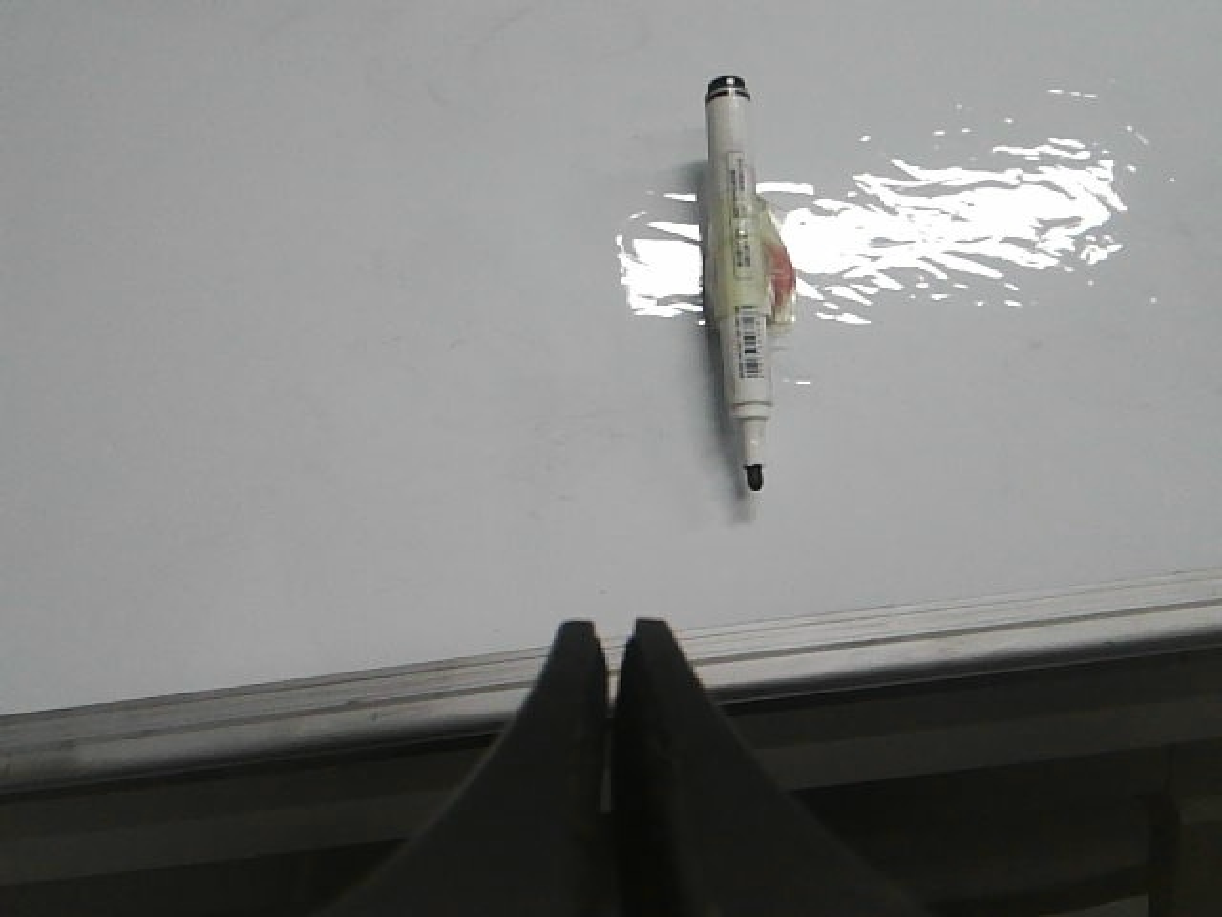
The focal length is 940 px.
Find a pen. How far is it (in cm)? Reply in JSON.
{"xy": [736, 277], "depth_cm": 29.8}
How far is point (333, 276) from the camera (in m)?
0.325
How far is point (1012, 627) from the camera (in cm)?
28.3
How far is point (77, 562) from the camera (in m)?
0.294
